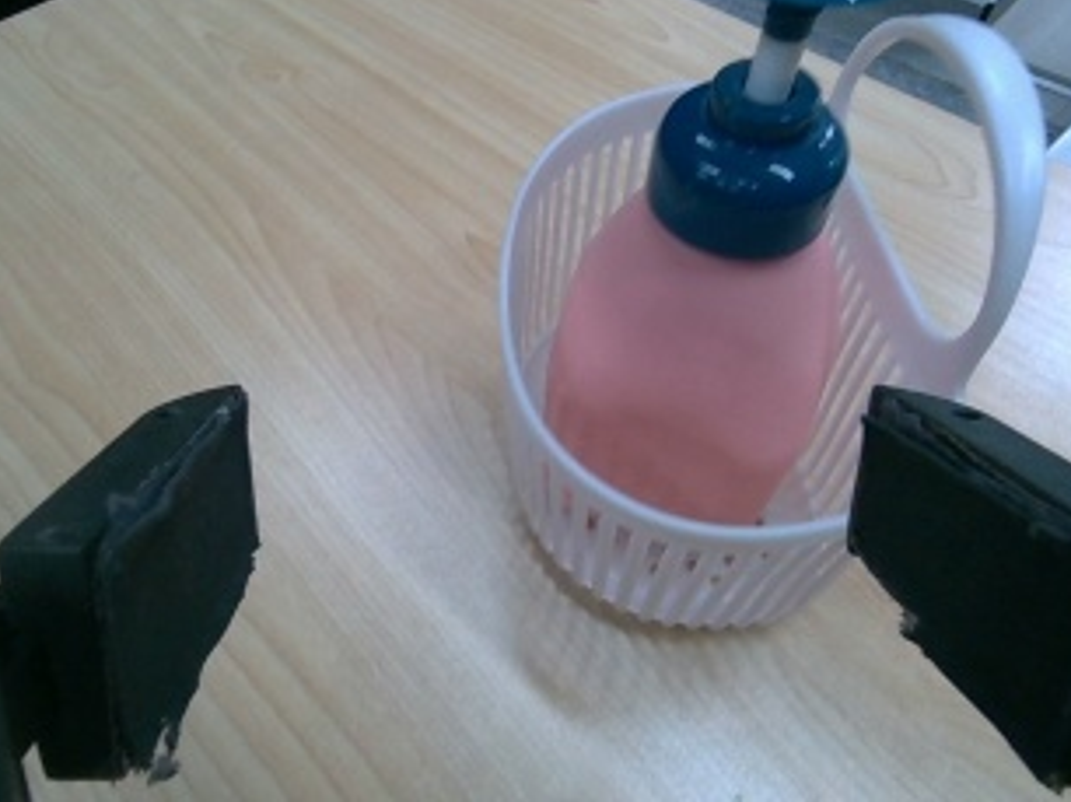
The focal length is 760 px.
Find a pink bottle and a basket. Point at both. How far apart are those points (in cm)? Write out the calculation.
Pink bottle: at (694, 341), depth ≈ 16.2 cm
Basket: at (691, 572), depth ≈ 17.2 cm
Difference in the image plane ≈ 5.2 cm
Depth difference = 17.2 - 16.2 = 1.0 cm
Distance = √(difference in the image plane² + depth difference²) = √(5.2² + 1.0²) = 5.3 cm
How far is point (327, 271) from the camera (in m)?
0.31
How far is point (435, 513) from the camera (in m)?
0.25
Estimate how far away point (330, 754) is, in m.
0.21
